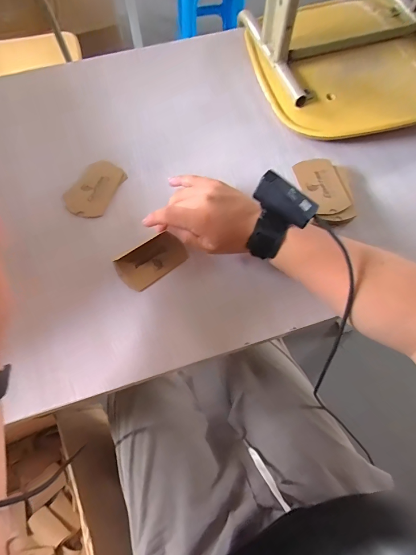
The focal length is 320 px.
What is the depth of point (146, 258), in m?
0.422
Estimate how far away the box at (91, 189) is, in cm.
48.1
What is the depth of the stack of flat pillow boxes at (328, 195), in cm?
45.6
